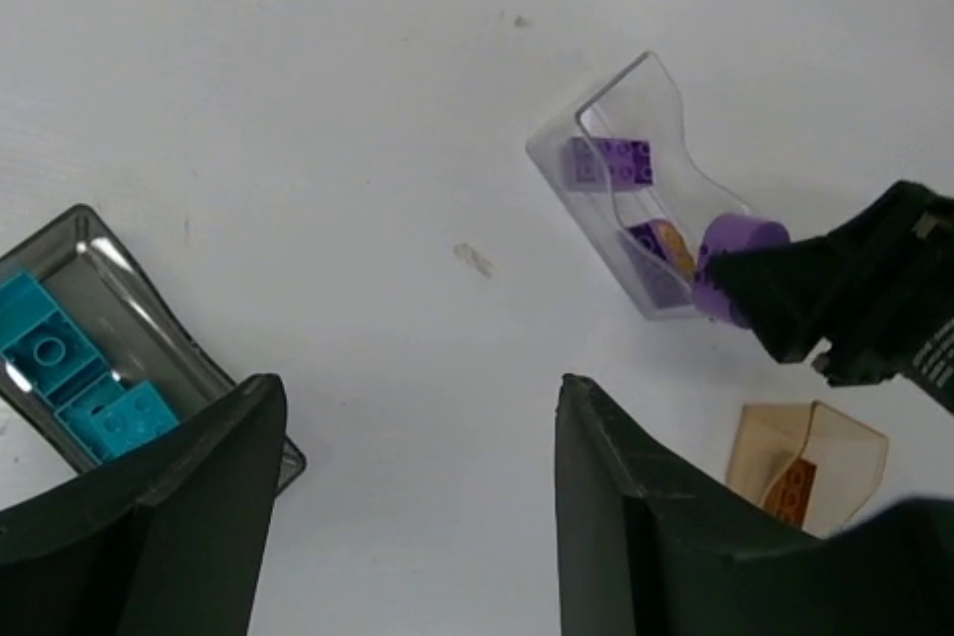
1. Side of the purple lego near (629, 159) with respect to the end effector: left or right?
Right.
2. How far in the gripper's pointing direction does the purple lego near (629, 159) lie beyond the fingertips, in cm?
32.7 centimeters.
